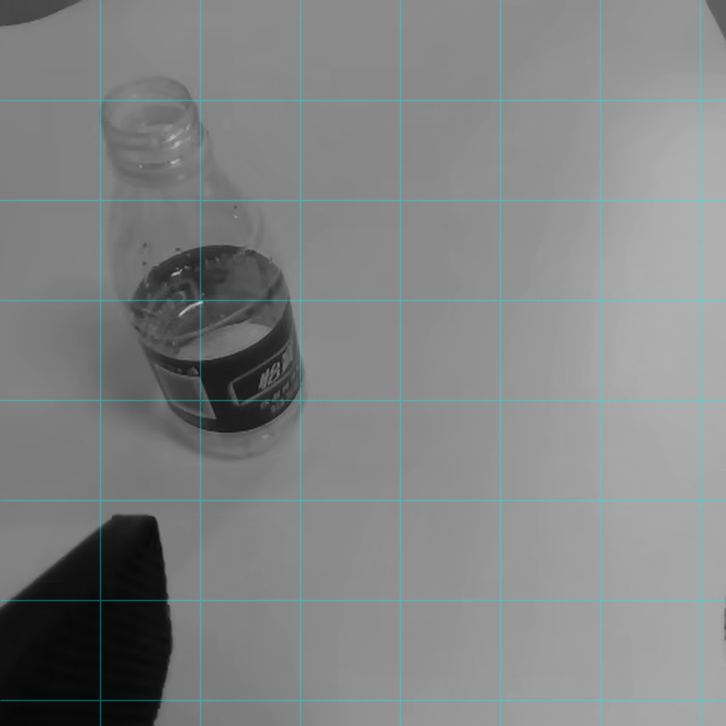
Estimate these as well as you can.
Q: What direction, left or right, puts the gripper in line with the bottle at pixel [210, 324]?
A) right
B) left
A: B
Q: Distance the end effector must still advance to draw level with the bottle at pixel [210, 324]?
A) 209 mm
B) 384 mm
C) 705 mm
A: A
